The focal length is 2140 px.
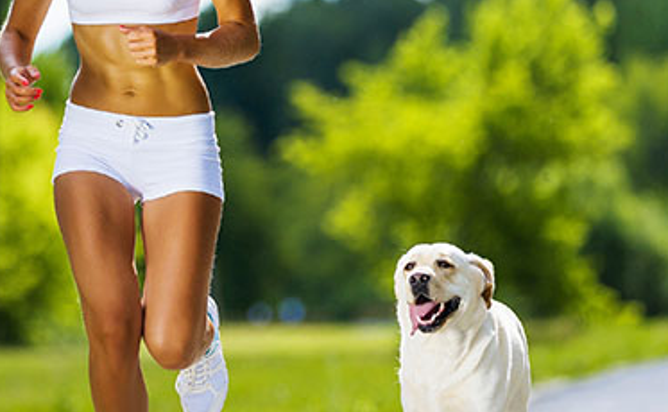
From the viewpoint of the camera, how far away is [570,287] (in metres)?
58.0

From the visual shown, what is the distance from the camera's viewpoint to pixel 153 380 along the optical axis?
109ft

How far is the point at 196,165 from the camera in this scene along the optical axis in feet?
25.5

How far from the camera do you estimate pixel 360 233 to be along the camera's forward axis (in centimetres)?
6001

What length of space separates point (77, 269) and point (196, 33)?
961mm

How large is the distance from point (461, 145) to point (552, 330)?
18.0 feet

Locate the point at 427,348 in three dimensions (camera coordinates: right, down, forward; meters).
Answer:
(0.34, 0.51, 7.78)

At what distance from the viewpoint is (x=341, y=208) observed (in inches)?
2440

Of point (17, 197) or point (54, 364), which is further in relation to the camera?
point (17, 197)

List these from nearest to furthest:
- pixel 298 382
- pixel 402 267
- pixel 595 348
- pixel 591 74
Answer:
pixel 402 267 → pixel 298 382 → pixel 595 348 → pixel 591 74

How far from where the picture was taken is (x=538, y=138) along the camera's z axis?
57097mm

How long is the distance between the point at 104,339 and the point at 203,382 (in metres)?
0.53

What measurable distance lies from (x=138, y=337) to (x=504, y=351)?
135 cm

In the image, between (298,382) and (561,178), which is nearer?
(298,382)

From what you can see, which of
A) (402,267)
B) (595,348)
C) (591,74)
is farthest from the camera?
(591,74)

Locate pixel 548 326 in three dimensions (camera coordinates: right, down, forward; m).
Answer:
(5.76, 3.24, 57.99)

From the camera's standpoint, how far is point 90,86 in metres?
7.80

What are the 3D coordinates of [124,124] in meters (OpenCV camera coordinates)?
(-0.76, -0.30, 7.75)

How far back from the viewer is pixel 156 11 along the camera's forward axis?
7.60 m

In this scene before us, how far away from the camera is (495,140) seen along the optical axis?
57.3 metres

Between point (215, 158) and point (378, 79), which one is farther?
point (378, 79)

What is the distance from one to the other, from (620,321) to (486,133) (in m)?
6.94

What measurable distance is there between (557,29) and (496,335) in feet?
166
